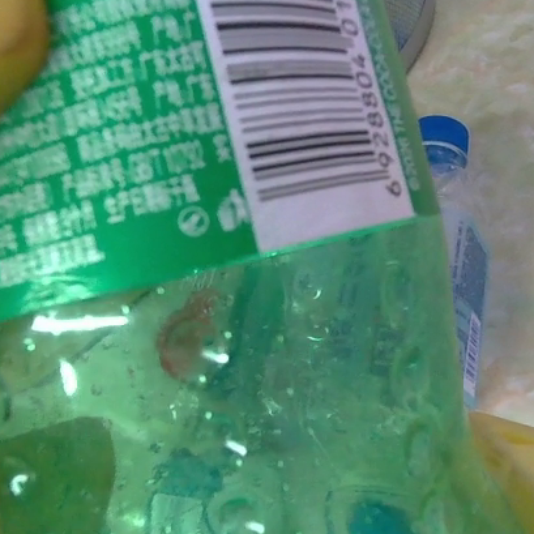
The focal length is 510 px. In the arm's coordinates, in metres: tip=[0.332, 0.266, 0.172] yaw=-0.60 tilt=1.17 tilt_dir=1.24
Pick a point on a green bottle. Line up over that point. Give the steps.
Green bottle: at (179, 270)
Where the gripper would land: (278, 441)
Gap right in the picture ≈ 0.019 m (as if seen from straight overhead; perspective puts the point's pixel left of the landing spot)
Gap up in the picture ≈ 0.003 m
Picture right, in the arm's axes = (cos(yaw), sin(yaw)) = (cos(-0.60), sin(-0.60)) = (0.825, -0.565)
Picture up, in the arm's axes = (-sin(yaw), cos(yaw)) = (0.565, 0.825)
Move = gap right * picture right + gap up * picture up = 0.019 * (0.825, -0.565) + 0.003 * (0.565, 0.825) = (0.017, -0.008) m
New position = tip + move = (0.332, 0.266) + (0.017, -0.008) = (0.349, 0.258) m
Length of the move = sqrt(0.017^2 + (-0.008)^2) = 0.019 m
Lined up before moving (within 0.02 m)? 0.019 < 0.02, so yes
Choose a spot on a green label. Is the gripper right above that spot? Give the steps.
Green label: at (214, 118)
Where the gripper would land: (278, 441)
Gap right in the picture ≈ 0.026 m (as if seen from straight overhead; perspective puts the point's pixel left of the landing spot)
Gap up in the picture ≈ 0.018 m
Picture right, in the arm's axes = (cos(yaw), sin(yaw)) = (cos(-0.60), sin(-0.60)) = (0.825, -0.565)
Picture up, in the arm's axes = (-sin(yaw), cos(yaw)) = (0.565, 0.825)
Move = gap right * picture right + gap up * picture up = 0.026 * (0.825, -0.565) + 0.018 * (0.565, 0.825) = (0.032, 0.000) m
New position = tip + move = (0.332, 0.266) + (0.032, 0.000) = (0.364, 0.266) m
Length of the move = sqrt(0.032^2 + 0.000^2) = 0.032 m
Lined up (within 0.02 m)? 0.032 >= 0.02, so no
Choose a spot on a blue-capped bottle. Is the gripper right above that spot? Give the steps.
Blue-capped bottle: at (445, 137)
Where the gripper would land: (278, 441)
Gap right in the picture ≈ 0.033 m
Gap up in the picture ≈ 0.167 m
Picture right, in the arm's axes = (cos(yaw), sin(yaw)) = (cos(-0.60), sin(-0.60)) = (0.825, -0.565)
Picture up, in the arm's axes = (-sin(yaw), cos(yaw)) = (0.565, 0.825)
Move = gap right * picture right + gap up * picture up = 0.033 * (0.825, -0.565) + 0.167 * (0.565, 0.825) = (0.122, 0.119) m
New position = tip + move = (0.332, 0.266) + (0.122, 0.119) = (0.454, 0.385) m
Length of the move = sqrt(0.122^2 + 0.119^2) = 0.170 m
Lined up (within 0.02 m)? 0.170 >= 0.02, so no
